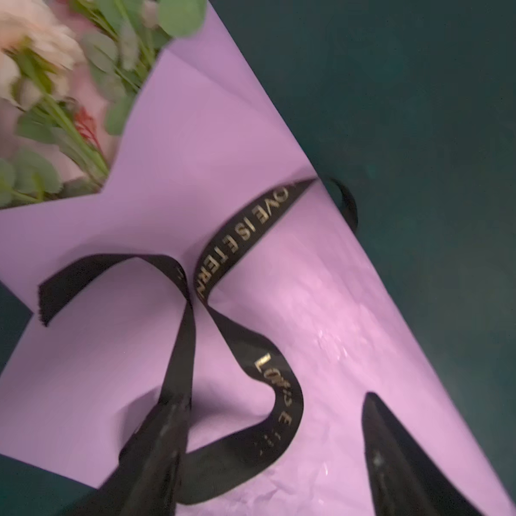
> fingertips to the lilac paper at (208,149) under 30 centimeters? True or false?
True
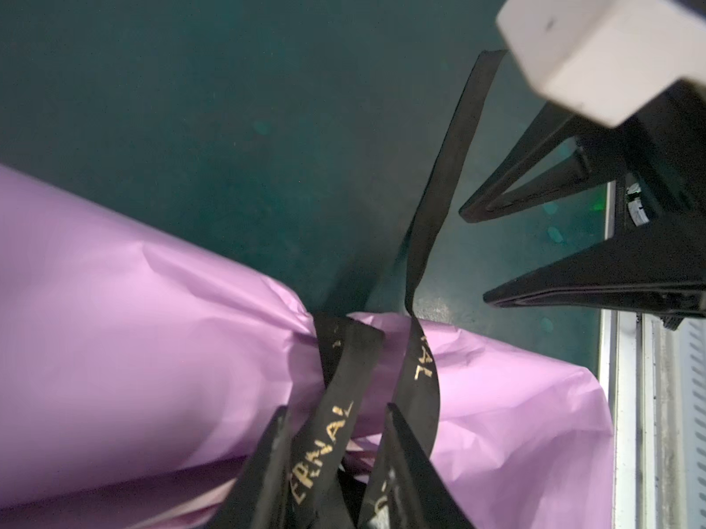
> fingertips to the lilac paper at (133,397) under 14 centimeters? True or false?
True
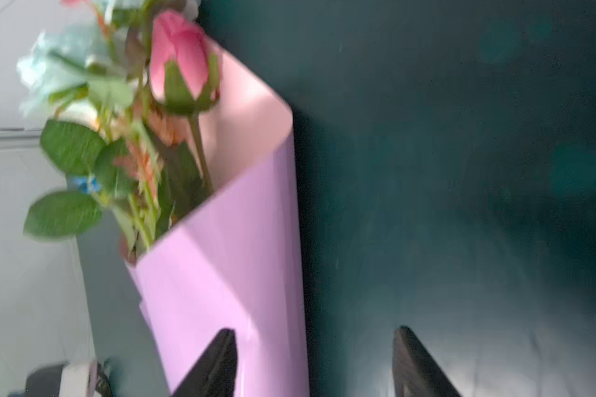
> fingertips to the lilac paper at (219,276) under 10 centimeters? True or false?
True
